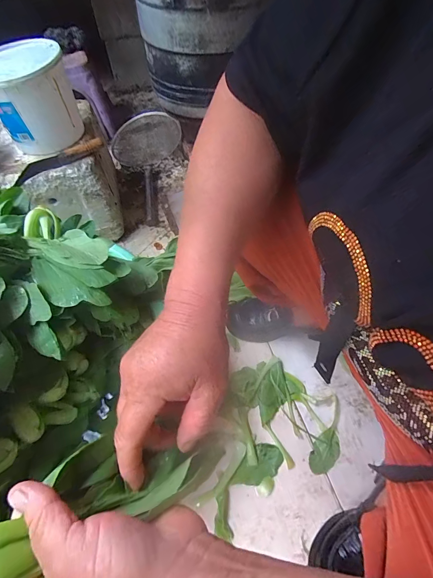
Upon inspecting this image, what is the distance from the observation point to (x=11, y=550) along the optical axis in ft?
0.55

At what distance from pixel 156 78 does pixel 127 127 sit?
0.35m

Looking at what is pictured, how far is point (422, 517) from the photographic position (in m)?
0.25

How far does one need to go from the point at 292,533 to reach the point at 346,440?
18.0cm

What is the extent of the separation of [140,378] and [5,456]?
26.5 cm

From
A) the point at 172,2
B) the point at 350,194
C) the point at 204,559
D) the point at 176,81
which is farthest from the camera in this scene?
the point at 176,81

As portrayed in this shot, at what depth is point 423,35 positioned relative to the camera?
0.488 feet

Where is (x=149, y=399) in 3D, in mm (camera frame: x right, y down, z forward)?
(-46, 75, 213)

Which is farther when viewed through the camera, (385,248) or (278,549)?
(278,549)

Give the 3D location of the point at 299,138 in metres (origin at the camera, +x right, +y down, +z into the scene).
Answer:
(0.063, -0.117, 0.239)

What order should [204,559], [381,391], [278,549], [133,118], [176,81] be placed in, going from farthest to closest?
1. [133,118]
2. [176,81]
3. [278,549]
4. [381,391]
5. [204,559]

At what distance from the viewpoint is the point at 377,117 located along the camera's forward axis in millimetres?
172

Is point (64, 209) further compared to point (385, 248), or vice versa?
point (64, 209)

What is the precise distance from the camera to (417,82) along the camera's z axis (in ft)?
0.50

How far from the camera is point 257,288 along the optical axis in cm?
43.0

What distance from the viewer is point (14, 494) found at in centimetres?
18.2

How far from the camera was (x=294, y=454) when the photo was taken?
0.58 meters

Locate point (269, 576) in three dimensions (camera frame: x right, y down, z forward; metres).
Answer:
(0.026, 0.145, 0.163)

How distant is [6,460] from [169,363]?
0.28m

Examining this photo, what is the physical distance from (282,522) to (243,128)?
1.937ft

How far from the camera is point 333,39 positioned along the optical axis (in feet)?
0.58

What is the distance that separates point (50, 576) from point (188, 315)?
160mm

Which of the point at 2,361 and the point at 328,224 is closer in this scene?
the point at 328,224
